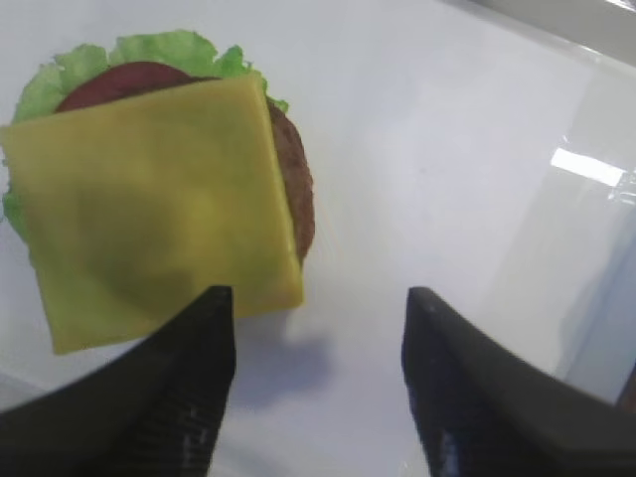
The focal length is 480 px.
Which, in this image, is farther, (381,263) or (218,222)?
(381,263)

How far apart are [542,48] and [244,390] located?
0.195 meters

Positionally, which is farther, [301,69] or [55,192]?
[301,69]

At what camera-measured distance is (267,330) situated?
0.217 metres

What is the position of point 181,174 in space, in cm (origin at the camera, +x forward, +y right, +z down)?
(17.0, -4.9, -1.7)

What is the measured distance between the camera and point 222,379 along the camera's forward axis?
109 mm

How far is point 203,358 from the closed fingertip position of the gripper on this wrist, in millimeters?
35

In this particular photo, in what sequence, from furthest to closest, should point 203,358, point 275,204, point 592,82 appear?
point 592,82 > point 275,204 > point 203,358

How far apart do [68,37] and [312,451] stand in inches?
8.27

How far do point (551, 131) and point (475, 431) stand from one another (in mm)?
168

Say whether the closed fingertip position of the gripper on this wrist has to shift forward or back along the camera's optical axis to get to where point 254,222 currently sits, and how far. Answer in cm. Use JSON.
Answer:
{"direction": "forward", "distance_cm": 4.9}

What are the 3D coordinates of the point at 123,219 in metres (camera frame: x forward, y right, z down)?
(0.171, -0.069, -0.002)

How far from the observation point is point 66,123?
169 millimetres

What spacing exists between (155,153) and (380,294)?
11.0cm

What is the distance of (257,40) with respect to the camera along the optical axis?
8.12 inches

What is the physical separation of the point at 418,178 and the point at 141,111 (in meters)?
0.113

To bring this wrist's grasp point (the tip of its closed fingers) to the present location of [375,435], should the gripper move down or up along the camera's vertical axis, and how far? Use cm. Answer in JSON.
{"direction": "down", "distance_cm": 6.3}

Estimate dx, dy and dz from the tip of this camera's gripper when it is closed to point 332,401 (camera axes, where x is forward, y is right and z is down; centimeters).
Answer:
(9.9, 0.5, 4.7)

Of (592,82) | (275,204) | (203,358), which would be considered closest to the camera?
(203,358)

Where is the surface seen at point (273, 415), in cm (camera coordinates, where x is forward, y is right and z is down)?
(22.0, -2.1, 8.7)

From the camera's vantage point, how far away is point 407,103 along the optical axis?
207 millimetres

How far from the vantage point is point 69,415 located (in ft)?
0.203

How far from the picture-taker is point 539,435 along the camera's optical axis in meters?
0.056

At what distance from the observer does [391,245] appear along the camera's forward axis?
0.212 meters

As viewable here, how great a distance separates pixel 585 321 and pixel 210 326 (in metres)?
0.180

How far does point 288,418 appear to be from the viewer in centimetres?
22.0

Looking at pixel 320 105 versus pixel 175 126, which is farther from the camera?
pixel 320 105
